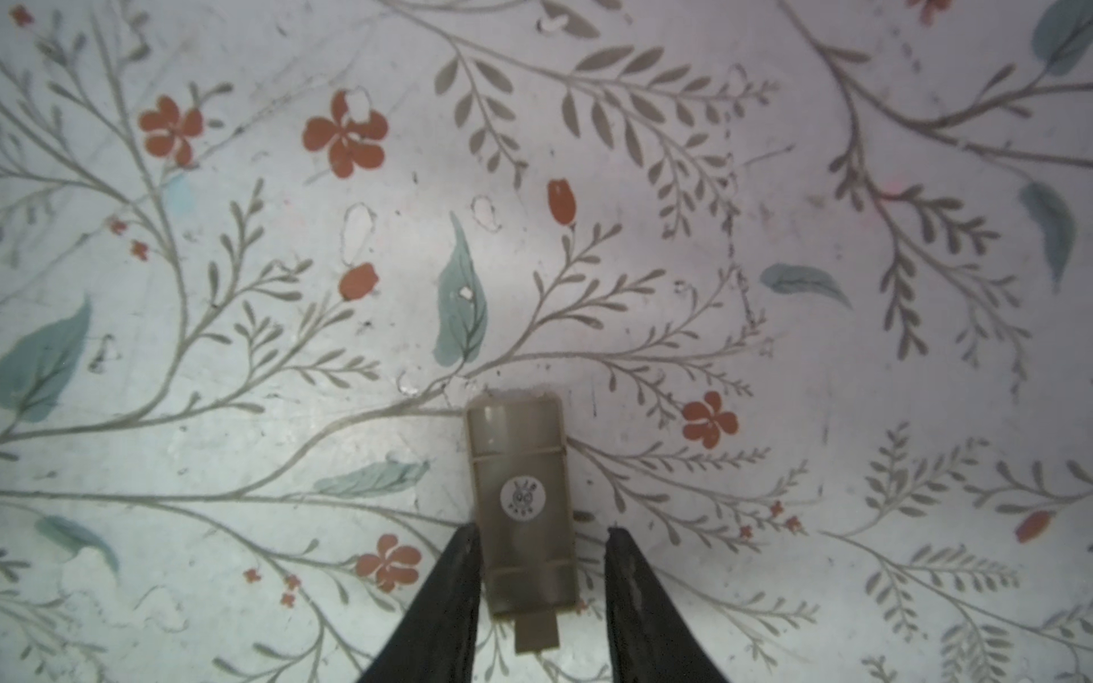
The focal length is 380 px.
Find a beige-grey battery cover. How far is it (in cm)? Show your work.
Location: (524, 502)
Endpoints: (511, 397), (538, 650)
Apparent size = sqrt((538 - 511)**2 + (650 - 397)**2) = 254 px
Physical size ~ 6.2 cm
Distance = focal length * physical size / apparent size = 380 * 6.2 / 254 = 9.3 cm
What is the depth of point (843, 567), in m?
0.106
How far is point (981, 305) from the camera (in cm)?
9.8
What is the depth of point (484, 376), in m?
0.092
